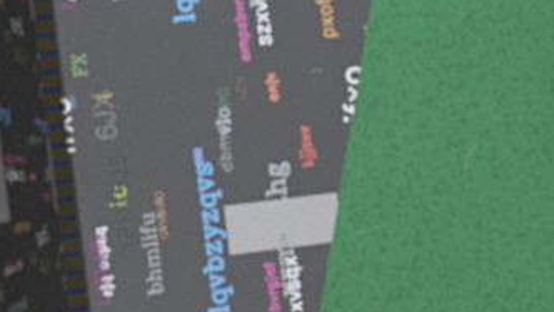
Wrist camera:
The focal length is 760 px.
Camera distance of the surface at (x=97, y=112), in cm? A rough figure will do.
41

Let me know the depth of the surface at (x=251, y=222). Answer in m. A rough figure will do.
0.41

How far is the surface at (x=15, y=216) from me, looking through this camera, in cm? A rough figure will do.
102

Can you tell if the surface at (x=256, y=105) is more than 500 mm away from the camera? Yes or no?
No

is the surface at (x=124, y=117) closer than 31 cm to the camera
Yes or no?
No

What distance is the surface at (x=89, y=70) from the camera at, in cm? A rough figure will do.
41

